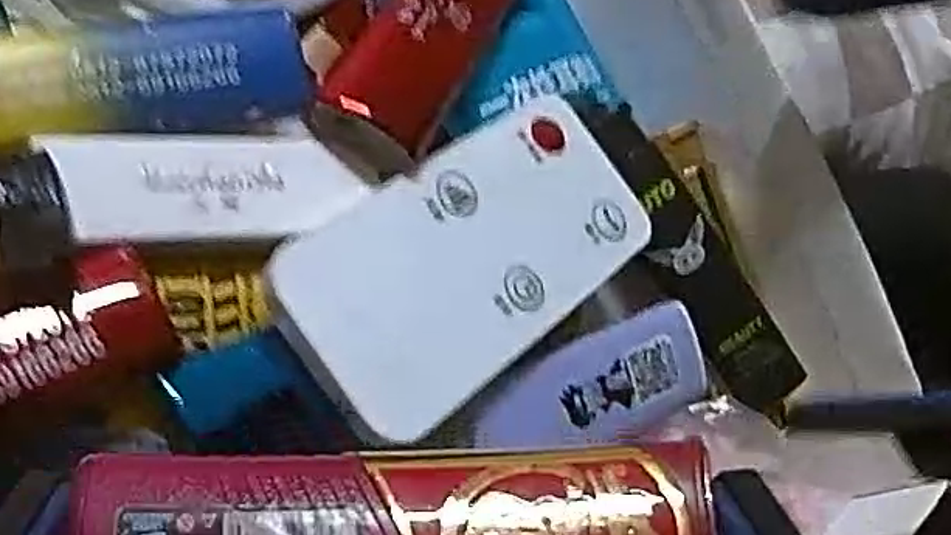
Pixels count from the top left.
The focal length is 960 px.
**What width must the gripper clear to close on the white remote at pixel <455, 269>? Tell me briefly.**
3.8 cm

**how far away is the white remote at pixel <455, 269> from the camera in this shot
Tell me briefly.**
Its depth is about 16.6 cm.

